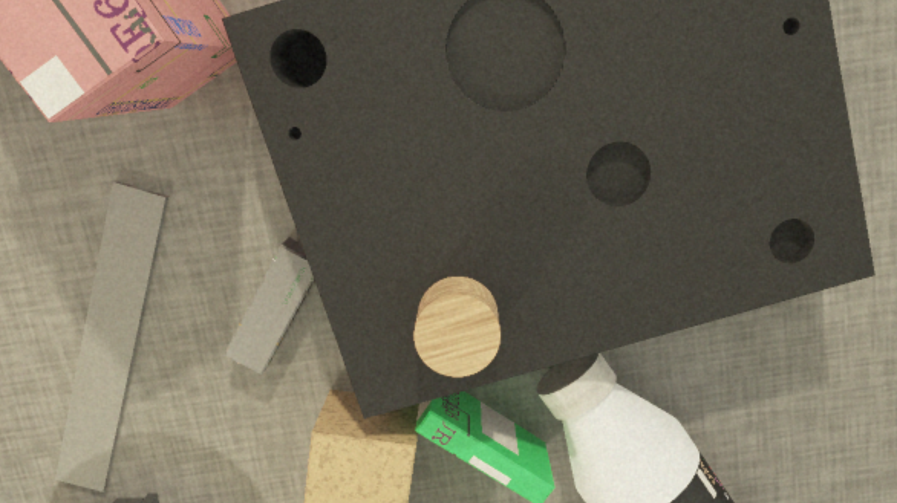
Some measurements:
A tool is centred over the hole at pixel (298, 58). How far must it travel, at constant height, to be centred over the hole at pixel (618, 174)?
12 cm

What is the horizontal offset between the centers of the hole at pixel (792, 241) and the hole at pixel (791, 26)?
7 cm

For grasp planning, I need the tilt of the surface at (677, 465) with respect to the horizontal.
39°

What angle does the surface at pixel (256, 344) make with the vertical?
90°

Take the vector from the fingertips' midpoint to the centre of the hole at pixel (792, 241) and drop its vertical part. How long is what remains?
11 cm

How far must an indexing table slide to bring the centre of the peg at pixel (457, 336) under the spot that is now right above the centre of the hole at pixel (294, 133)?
8 cm

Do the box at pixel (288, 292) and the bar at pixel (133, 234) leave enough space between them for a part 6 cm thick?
No

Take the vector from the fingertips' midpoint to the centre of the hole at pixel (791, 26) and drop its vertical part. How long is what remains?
12 cm

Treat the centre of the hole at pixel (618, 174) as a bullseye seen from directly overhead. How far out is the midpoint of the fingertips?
5 cm

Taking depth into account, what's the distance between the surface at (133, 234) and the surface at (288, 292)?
7 cm

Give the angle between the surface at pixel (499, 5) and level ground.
0°

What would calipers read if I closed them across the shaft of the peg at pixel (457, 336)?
3 cm

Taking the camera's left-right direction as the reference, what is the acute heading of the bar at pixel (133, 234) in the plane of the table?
73°

